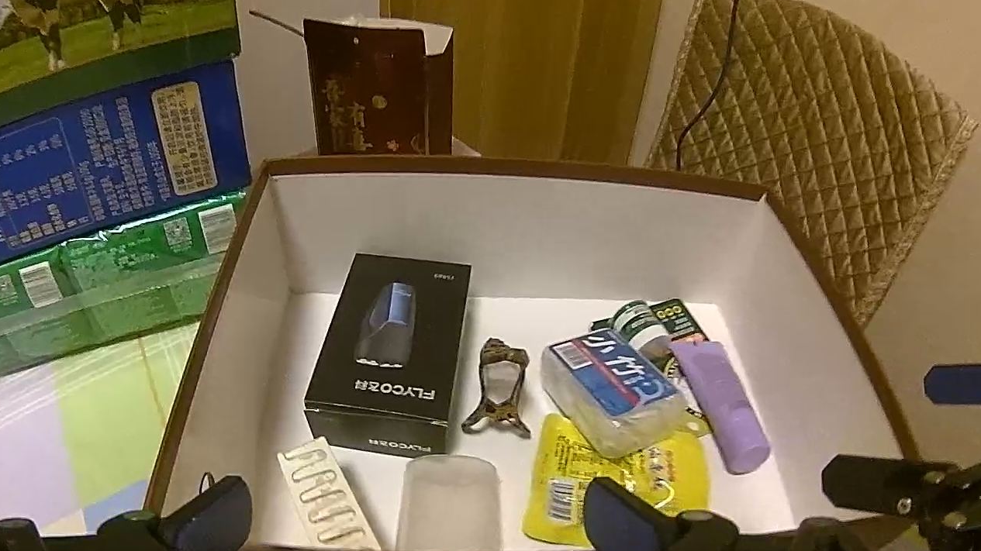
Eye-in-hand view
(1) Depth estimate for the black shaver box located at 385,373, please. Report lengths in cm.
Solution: Roughly 31.5 centimetres from the viewpoint.
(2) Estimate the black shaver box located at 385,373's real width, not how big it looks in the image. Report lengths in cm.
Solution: Close to 7.7 centimetres.
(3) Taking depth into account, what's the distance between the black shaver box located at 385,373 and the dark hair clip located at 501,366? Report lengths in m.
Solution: They're about 0.070 metres apart.
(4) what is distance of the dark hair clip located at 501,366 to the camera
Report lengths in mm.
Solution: Maybe 335 millimetres.
